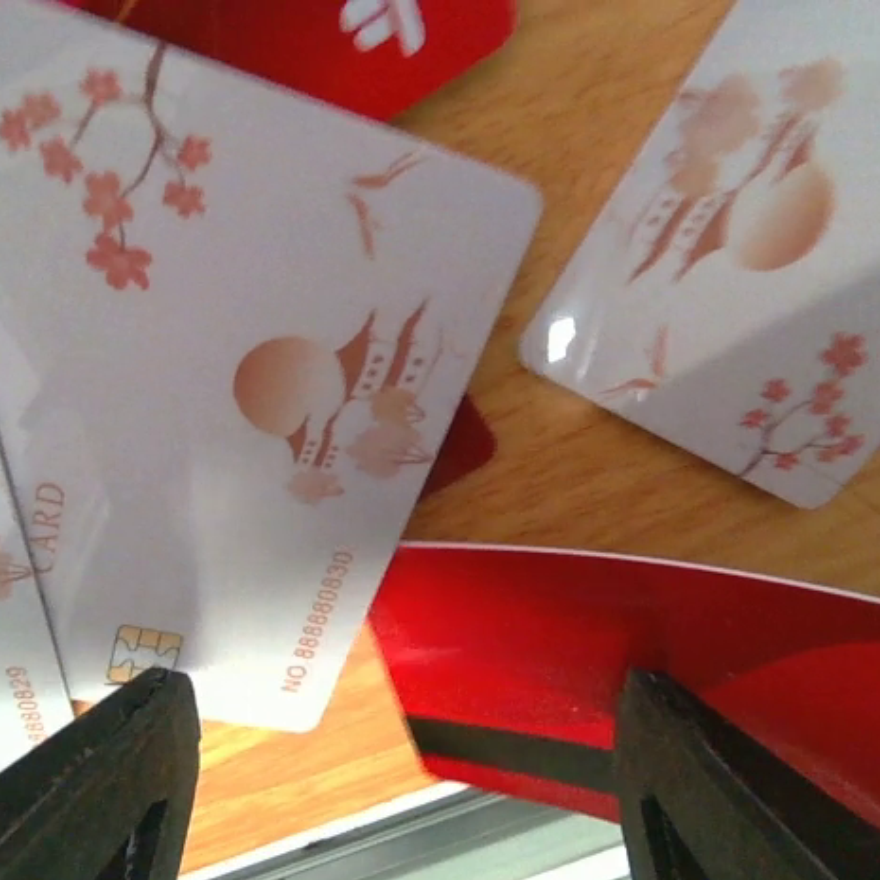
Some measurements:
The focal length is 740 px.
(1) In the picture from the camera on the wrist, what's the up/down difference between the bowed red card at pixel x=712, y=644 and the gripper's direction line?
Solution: 0.7 cm up
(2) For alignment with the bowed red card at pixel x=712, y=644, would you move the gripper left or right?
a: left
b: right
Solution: b
